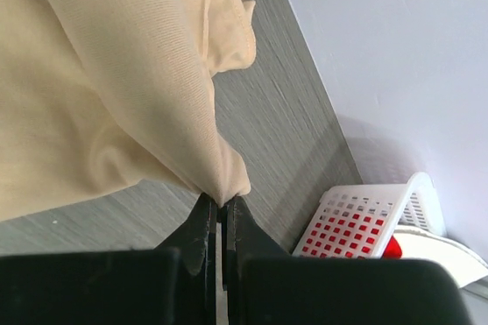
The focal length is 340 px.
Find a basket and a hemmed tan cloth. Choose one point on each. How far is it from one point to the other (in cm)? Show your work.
Basket: at (355, 221), depth ≈ 35.6 cm
Hemmed tan cloth: at (86, 54), depth ≈ 11.5 cm
Gap across the image ≈ 20.3 cm
Depth gap = 35.6 - 11.5 = 24.1 cm
Total distance = sqrt(gap across the image^2 + depth gap^2) = sqrt(20.3^2 + 24.1^2) = 31.5 cm
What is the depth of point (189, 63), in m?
0.119
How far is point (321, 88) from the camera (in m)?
0.375
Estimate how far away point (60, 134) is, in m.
0.171
